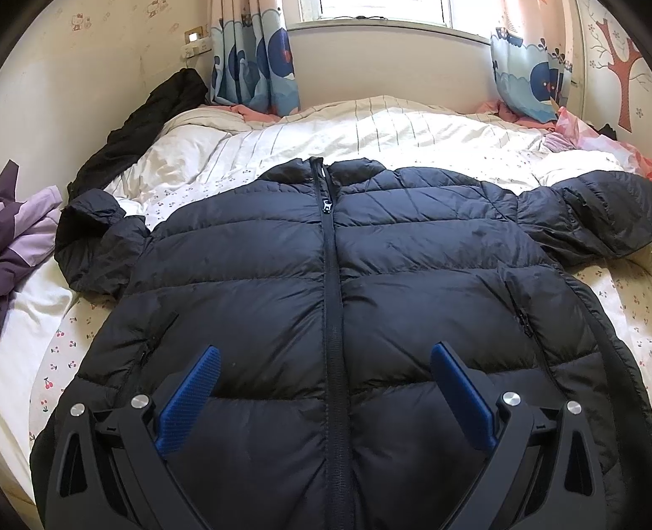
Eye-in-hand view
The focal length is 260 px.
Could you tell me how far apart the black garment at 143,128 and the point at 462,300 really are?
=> Around 822 mm.
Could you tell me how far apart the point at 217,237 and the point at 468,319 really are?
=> Around 223 mm.
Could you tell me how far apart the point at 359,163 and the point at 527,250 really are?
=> Around 270 mm.
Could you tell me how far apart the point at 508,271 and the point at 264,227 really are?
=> Around 224 mm.
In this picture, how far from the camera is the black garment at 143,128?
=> Around 524 mm.
